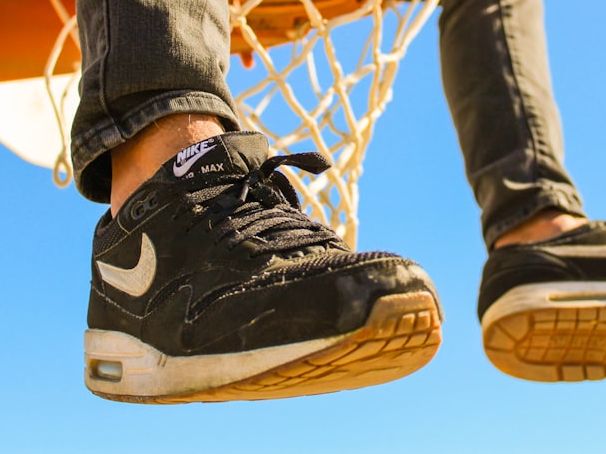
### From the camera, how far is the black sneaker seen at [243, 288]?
approx. 99.7cm

